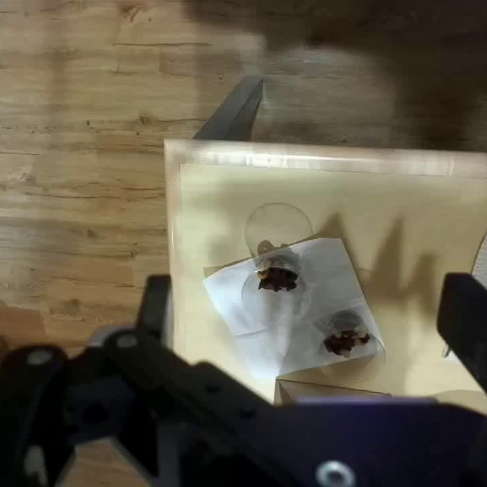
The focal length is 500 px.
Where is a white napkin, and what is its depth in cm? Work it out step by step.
Location: (277, 322)
Endpoints: (233, 335), (360, 288)
Size in the image = √((360 − 233)² + (335 − 288)²) = 135 px
Real size ≈ 20.1 cm
Depth = focal length × real size ÷ size in the image = 500 × 20.1 ÷ 135 = 74.4 cm
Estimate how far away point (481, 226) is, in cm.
62.5
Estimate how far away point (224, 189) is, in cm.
66.0
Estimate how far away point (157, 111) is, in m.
1.418
